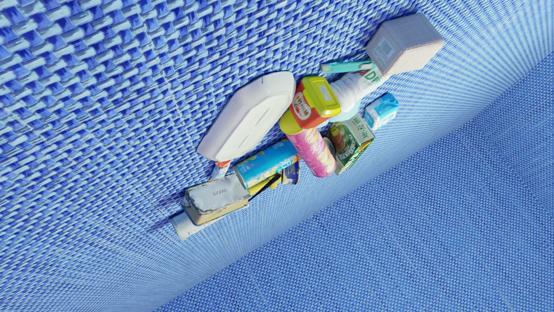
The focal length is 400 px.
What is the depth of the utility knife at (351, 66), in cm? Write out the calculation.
Edges: (320, 68), (375, 65)
Actual span across the line of sight: about 11.3 cm
Span in pixels = sqrt((375 - 320)^2 + (68 - 65)^2) = 55 px
Depth = focal length * actual span / span in pixels = 400 * 11.3 / 55 = 82.2 cm
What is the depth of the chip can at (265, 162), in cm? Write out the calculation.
Edges: (238, 179), (295, 149)
Actual span across the line of sight: about 16.4 cm
Span in pixels = sqrt((295 - 238)^2 + (179 - 149)^2) = 64 px
Depth = focal length * actual span / span in pixels = 400 * 16.4 / 64 = 102.5 cm
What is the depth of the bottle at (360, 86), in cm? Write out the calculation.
Edges: (340, 106), (390, 76)
Actual span across the line of sight: about 12.9 cm
Span in pixels = sqrt((390 - 340)^2 + (106 - 76)^2) = 58 px
Depth = focal length * actual span / span in pixels = 400 * 12.9 / 58 = 89.0 cm
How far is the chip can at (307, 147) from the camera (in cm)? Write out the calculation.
Edges: (286, 111), (329, 175)
Actual span across the line of sight: about 18.3 cm
Span in pixels = sqrt((329 - 286)^2 + (175 - 111)^2) = 77 px
Depth = focal length * actual span / span in pixels = 400 * 18.3 / 77 = 95.1 cm
